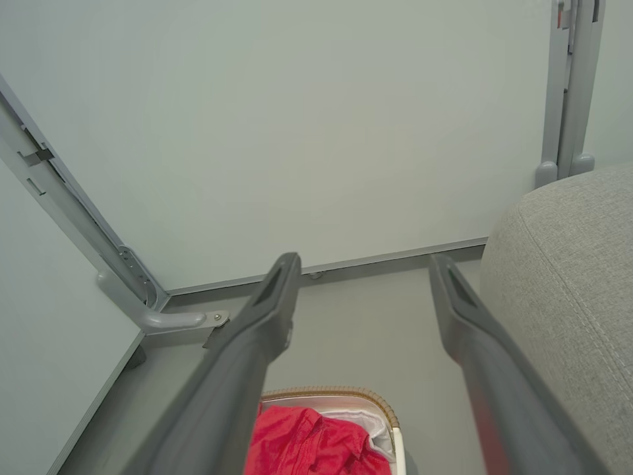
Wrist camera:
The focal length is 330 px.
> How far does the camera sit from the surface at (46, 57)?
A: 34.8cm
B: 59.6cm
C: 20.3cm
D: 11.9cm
B: 59.6cm
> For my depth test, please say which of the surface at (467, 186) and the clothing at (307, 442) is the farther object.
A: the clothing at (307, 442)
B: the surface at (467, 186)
B: the surface at (467, 186)
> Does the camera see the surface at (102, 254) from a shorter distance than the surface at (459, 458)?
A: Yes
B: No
B: No
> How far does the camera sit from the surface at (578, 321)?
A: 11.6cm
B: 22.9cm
B: 22.9cm
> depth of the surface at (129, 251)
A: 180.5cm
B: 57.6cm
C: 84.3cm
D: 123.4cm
C: 84.3cm
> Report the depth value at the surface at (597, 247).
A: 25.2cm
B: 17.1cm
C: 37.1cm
A: 25.2cm
